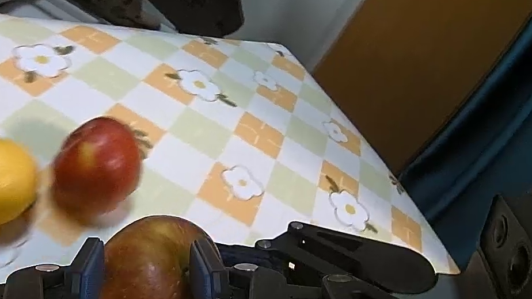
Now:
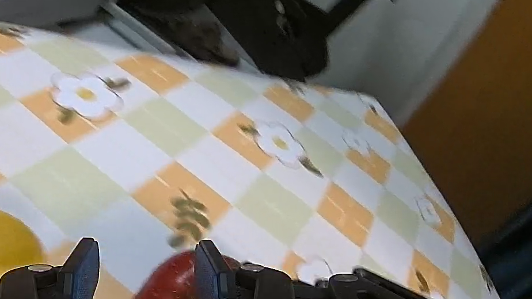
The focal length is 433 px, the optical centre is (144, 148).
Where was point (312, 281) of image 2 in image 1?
[236, 183]
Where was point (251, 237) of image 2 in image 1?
[183, 153]
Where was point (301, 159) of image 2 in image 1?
[218, 95]
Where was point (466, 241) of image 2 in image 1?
[373, 155]
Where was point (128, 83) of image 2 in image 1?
[72, 48]
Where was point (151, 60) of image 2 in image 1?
[87, 28]
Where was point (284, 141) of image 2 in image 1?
[202, 82]
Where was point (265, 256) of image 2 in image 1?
[196, 168]
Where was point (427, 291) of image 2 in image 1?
[338, 192]
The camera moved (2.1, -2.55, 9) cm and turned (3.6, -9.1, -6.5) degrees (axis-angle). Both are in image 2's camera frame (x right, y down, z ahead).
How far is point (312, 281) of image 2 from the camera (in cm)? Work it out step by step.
Same point in image 1: (236, 183)
Lens distortion: too large to triangulate
Depth by eye ≈ 28.0 cm
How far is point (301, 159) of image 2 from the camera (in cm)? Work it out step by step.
Same point in image 1: (218, 95)
Lens distortion: too large to triangulate
Depth by eye ≈ 37.8 cm
